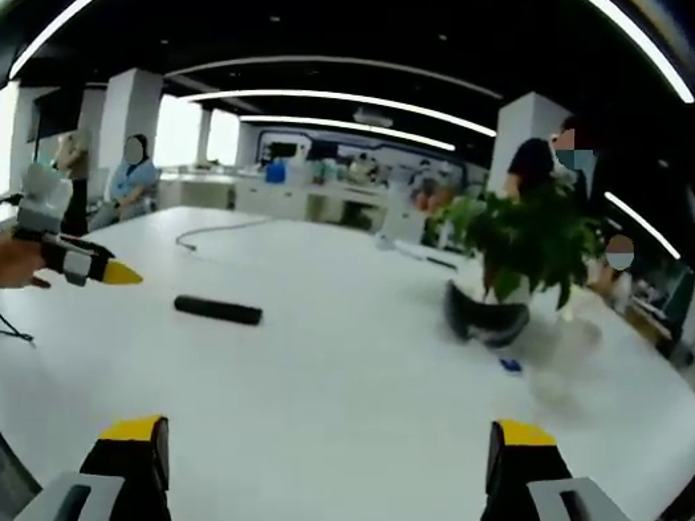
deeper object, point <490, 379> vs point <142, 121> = point <142, 121>
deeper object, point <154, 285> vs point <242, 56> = point <242, 56>
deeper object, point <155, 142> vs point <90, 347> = point <155, 142>
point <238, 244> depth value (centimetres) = 75
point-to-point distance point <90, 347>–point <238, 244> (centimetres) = 53
